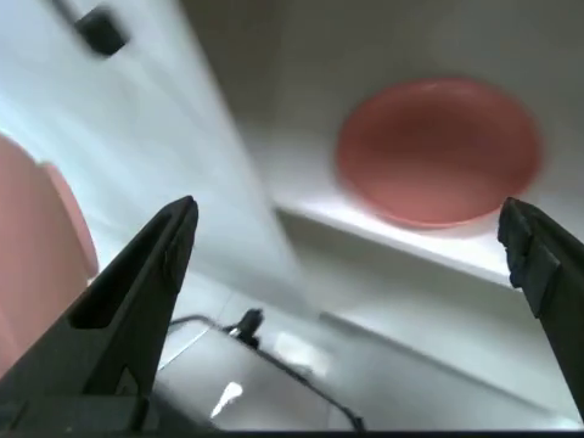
Question: Is the red plate's width under 40 centimeters?
Answer: Yes

Question: Estimate how far from the lens the red plate is. Report lengths in cm.
Answer: Approximately 35.3 centimeters

